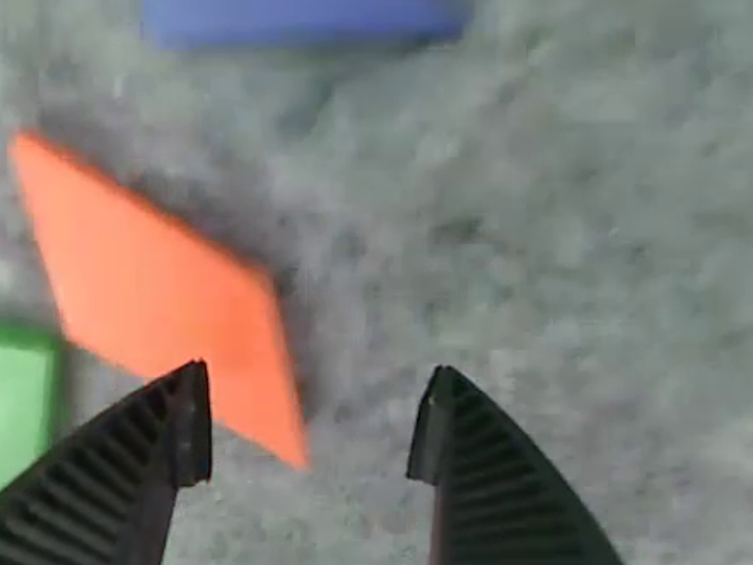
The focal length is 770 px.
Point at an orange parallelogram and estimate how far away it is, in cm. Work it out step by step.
Pixel: (154, 294)
Edge pixels: (121, 366), (200, 234)
Apparent span = √((200 − 121)² + (366 − 234)²) = 154 px
Actual span ≈ 2.6 cm
Distance = focal length × actual span ÷ apparent span = 770 × 2.6 ÷ 154 = 13.0 cm
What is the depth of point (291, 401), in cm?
13.4
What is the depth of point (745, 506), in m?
0.151
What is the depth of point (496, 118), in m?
0.124
